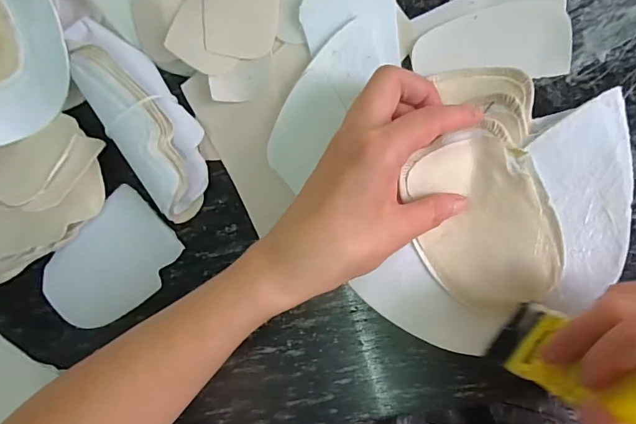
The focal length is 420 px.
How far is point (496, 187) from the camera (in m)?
0.242
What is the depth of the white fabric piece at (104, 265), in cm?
30.1
